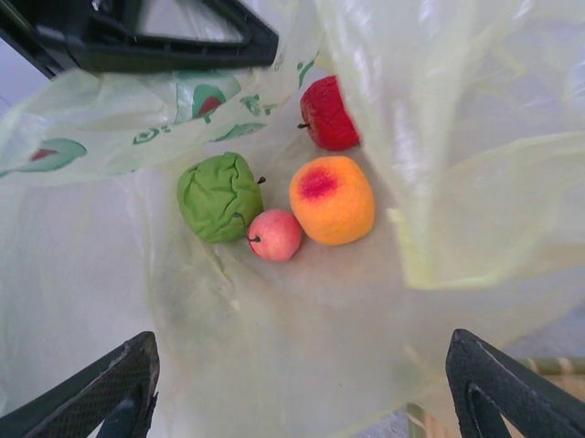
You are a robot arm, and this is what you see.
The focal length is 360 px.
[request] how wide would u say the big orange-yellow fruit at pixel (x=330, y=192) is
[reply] I'd say 2.3 inches.
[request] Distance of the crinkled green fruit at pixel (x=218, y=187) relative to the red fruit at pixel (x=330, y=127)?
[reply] 4.5 inches
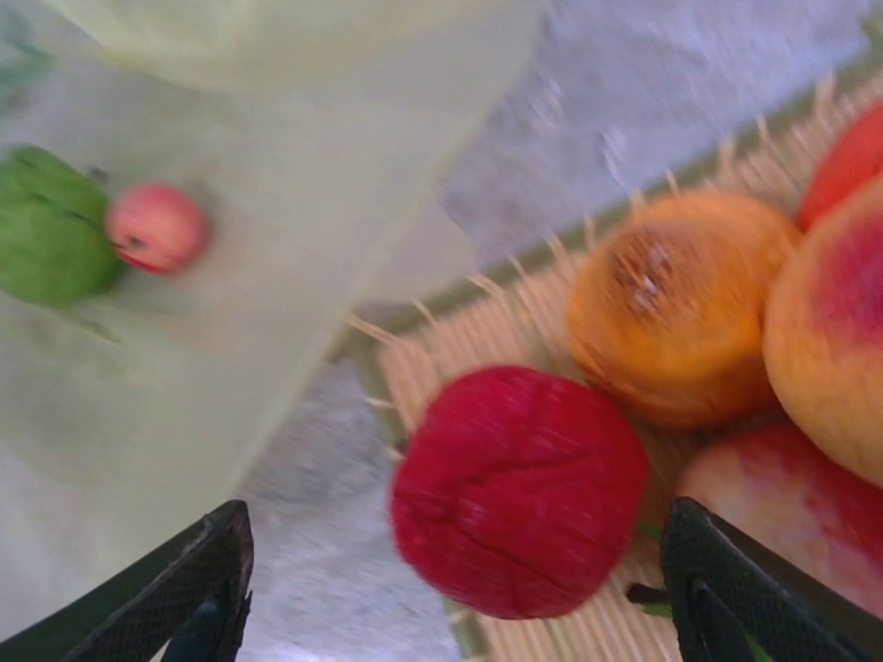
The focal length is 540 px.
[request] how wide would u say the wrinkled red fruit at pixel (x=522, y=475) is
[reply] I'd say 2.2 inches.
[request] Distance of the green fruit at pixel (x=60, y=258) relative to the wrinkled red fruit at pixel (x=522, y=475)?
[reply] 9.6 inches
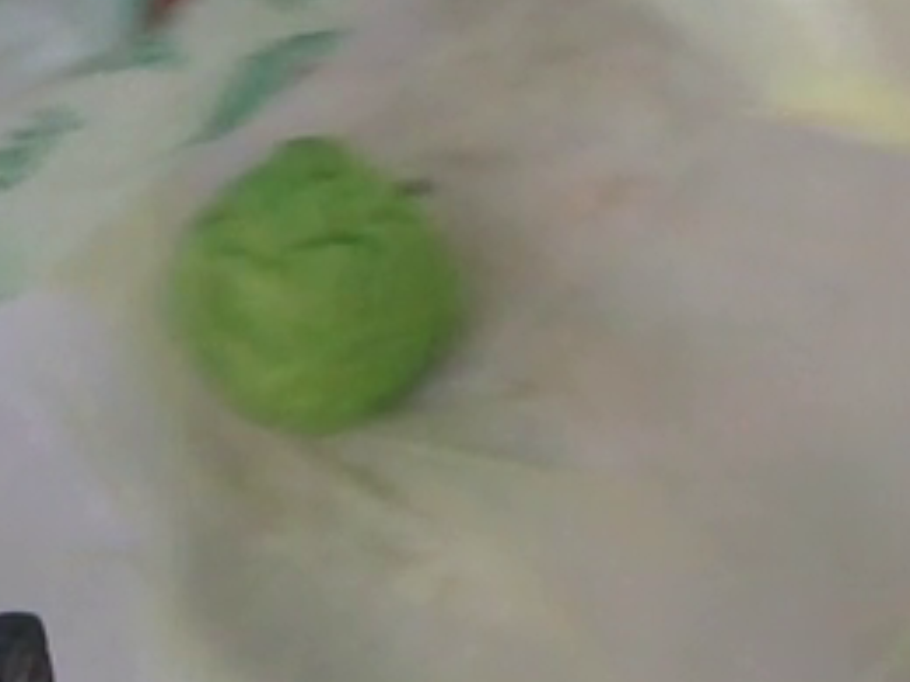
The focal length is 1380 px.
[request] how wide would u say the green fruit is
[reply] I'd say 2.7 inches.
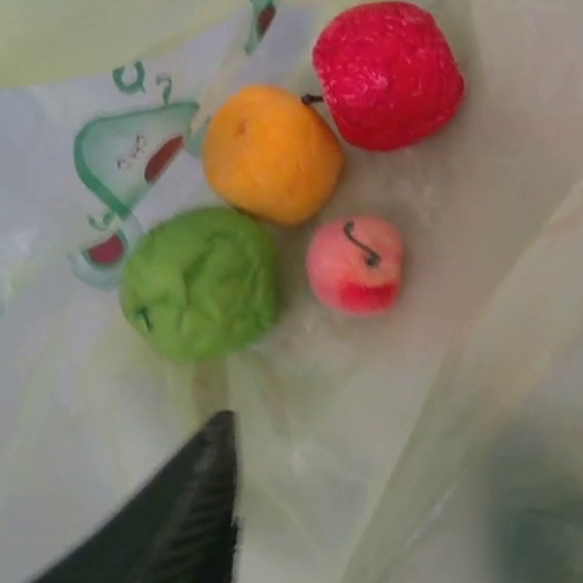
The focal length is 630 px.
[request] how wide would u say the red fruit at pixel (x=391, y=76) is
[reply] I'd say 2.2 inches.
